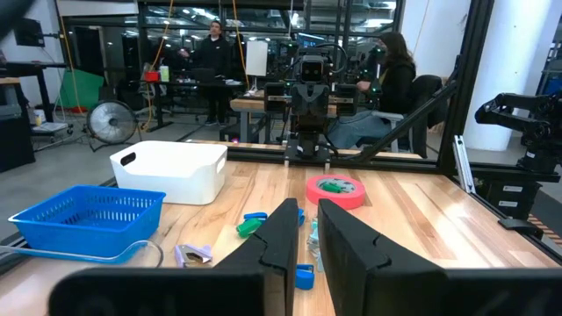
The distance between the lens and the point at column 214, row 200 is 0.5 m.
Judging by eye, the point at column 87, row 58 is 4.6 m from the camera.
Taking depth into account, the point at column 87, row 58 and the point at column 154, row 30 are 1.2 m apart.
Between the point at column 137, row 44 and the point at column 122, row 171, the object deeper in the scene is the point at column 137, row 44.
